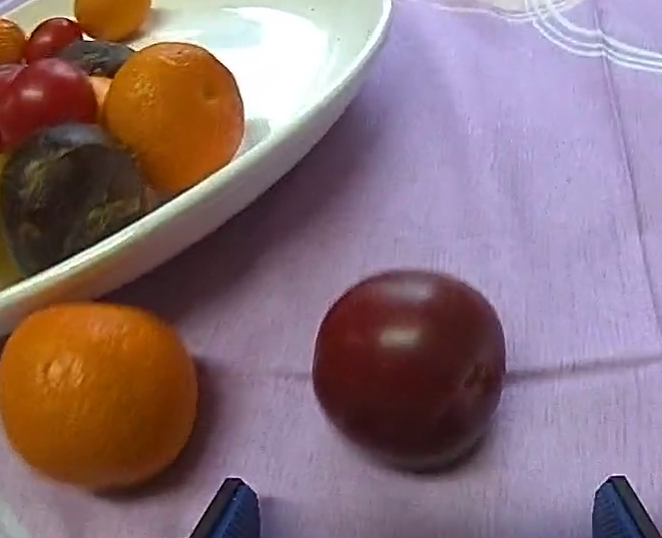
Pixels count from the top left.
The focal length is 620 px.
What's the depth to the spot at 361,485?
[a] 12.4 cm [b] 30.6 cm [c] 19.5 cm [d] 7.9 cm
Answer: a
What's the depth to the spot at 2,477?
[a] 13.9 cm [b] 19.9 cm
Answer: a
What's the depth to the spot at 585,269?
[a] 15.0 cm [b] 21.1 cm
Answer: a
